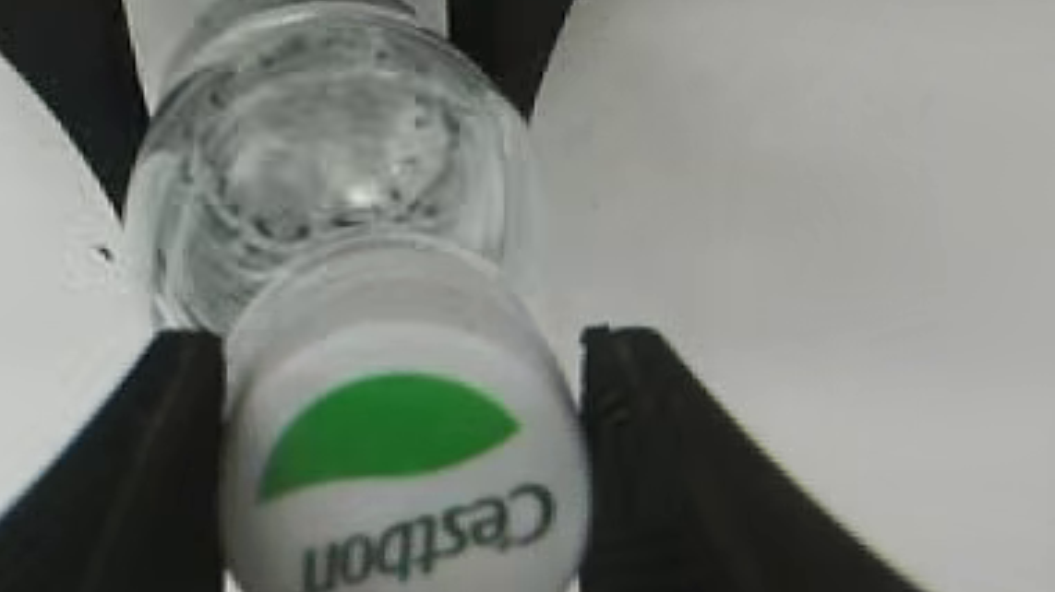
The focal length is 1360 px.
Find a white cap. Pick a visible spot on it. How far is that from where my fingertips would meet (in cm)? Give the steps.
Where the fingertips would meet: pixel (408, 439), depth: about 12.1 cm
White cap: pixel (405, 455), depth: about 10.5 cm
Forward = object depth - fingertip depth = 10.5 - 12.1 = -1.6 cm
Right of the fingertips: about 0.0 cm
Down from the fingertips: about -0.2 cm
Distance = sqrt(forward^2 + right^2 + down^2) = sqrt((-1.6)^2 + 0.0^2 + (-0.2)^2) = 1.6 cm
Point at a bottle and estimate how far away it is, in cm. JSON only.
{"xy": [333, 203], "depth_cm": 16.6}
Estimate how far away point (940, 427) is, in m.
0.313
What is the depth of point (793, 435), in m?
0.309
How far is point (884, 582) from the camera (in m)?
0.080
